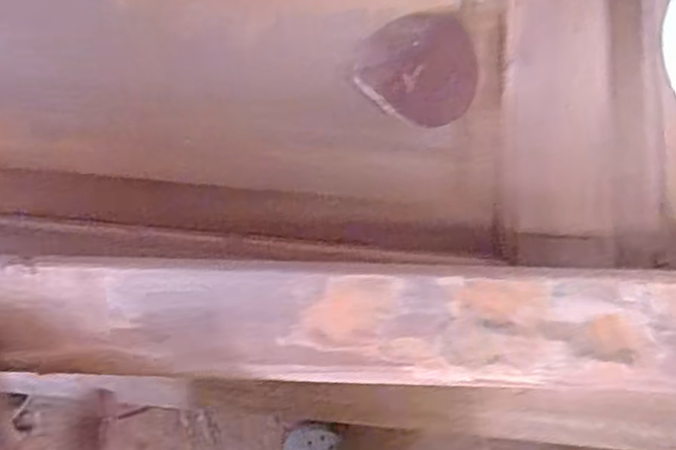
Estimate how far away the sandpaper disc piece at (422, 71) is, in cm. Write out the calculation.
Opposite edges: (352, 72), (478, 71)
True size: about 7.9 cm
Size in pixels = sqrt((478 - 352)^2 + (72 - 71)^2) = 126 px
Focal length: about 690 px
Depth = focal length * true size / size in pixels = 690 * 7.9 / 126 = 43.3 cm
